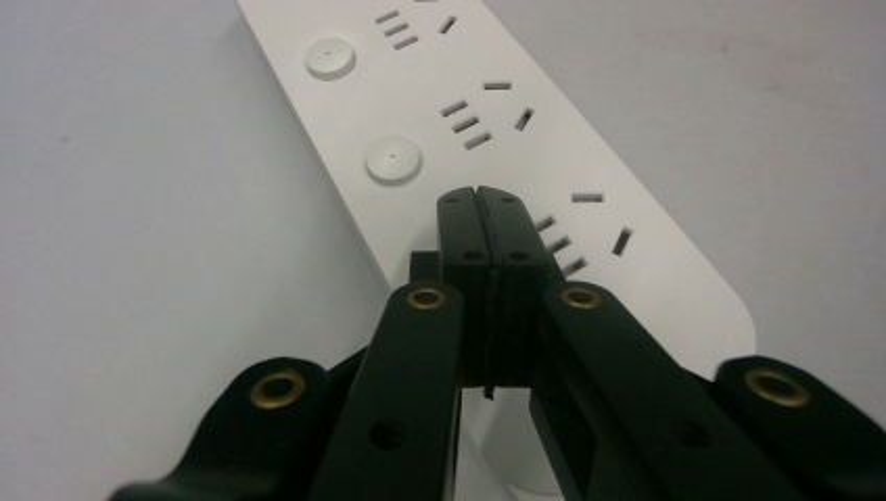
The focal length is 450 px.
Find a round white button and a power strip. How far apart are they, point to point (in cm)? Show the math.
Round white button: at (331, 53), depth ~ 13.4 cm
Power strip: at (435, 113), depth ~ 12.5 cm
Gap in the image plane ~ 3.8 cm
Depth gap = 13.4 - 12.5 = 0.9 cm
Distance = sqrt(gap in the image plane**2 + depth gap**2) = sqrt(3.8**2 + 0.9**2) = 3.9 cm
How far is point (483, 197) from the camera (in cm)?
10.1
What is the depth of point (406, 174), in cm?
11.7
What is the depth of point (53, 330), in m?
0.14
